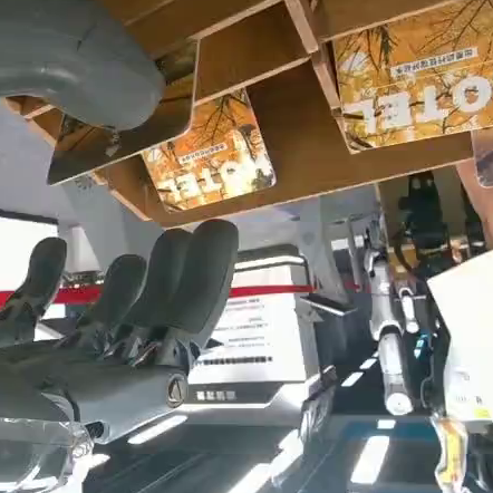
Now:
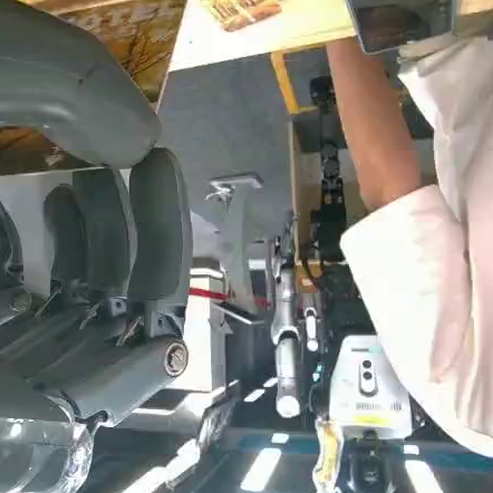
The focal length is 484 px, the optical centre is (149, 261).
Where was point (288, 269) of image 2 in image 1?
[381, 261]
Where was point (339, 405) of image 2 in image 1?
[456, 400]
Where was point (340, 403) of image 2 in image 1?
[457, 397]
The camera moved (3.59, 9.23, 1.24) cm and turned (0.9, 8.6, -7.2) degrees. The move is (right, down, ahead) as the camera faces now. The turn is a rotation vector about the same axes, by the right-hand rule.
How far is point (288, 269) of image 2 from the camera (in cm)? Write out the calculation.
Same point in image 1: (381, 261)
Lens distortion: small
Without the rotation = (381, 261) rotated by (-0.9, -8.6, 7.2) degrees = (295, 291)
Shift in y = 291 - 269 = 22 px
Pixels from centre = 291 - 261 = 30 px
Depth = (focal length · move down - pixels from centre · move ahead) / shift = (484 · 9.23 - 30 · 1.24) / 22 = (4467.32 - 37.2) / 22 = 4430.12 / 22 = 201.4 cm
